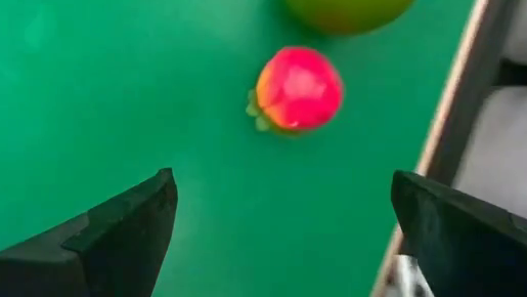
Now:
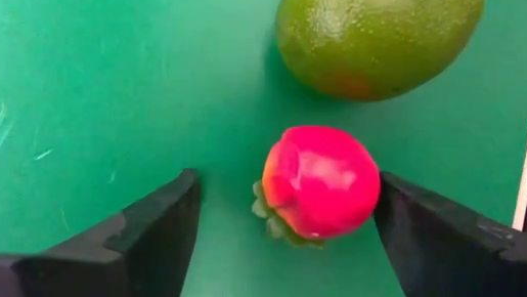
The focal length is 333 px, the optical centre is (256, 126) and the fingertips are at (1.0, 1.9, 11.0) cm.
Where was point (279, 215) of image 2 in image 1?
[267, 113]
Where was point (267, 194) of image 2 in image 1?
[259, 97]
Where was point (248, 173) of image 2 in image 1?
[245, 86]
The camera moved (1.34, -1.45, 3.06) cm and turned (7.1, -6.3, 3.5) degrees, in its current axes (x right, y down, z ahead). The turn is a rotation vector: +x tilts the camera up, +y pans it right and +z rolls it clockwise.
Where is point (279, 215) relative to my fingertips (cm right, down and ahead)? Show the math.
Same point in image 1: (267, 113)
Lens distortion: small
Corrected for the turn = (267, 113) rotated by (-7.1, 6.3, -3.5) degrees = (304, 153)
Parallax in y = 153 - 215 = -62 px
Pixels from centre = 153 - 126 = 27 px
Depth = (focal length · move down - pixels from centre · move ahead) / parallax = (333 · (-1.45) - 27 · 3.06) / (-62) = (-482.85 - 82.62) / (-62) = -565.47 / (-62) = 9.1 cm
Right of the camera = (x - centre x) · depth / focal length = (279 - 256) · 9.1 / 333 = 0.6 cm
Down from the camera = (y - centre y) · depth / focal length = (215 - 126) · 9.1 / 333 = 2.4 cm
From the fingertips = (right, down, depth) - fingertips = (0.6, 2.4, 9.1) - (1.0, 1.9, 11.0) = (-0.4, 0.5, -1.9) cm
Between the fingers? yes
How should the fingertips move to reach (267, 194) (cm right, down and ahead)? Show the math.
Same point in image 1: (259, 97)
Lens distortion: small
Corrected for the turn = (259, 97) rotated by (-7.1, 6.3, -3.5) degrees = (295, 137)
Parallax in y = 137 - 194 = -57 px
Pixels from centre = 137 - 126 = 11 px
Depth = (focal length · move down - pixels from centre · move ahead) / parallax = (333 · (-1.45) - 11 · 3.06) / (-57) = (-482.85 - 33.66) / (-57) = -516.51 / (-57) = 9.1 cm
Right of the camera = (x - centre x) · depth / focal length = (267 - 256) · 9.1 / 333 = 0.3 cm
Down from the camera = (y - centre y) · depth / focal length = (194 - 126) · 9.1 / 333 = 1.9 cm
From the fingertips = (right, down, depth) - fingertips = (0.3, 1.9, 9.1) - (1.0, 1.9, 11.0) = (-0.7, 0.0, -1.9) cm
Between the fingers? yes
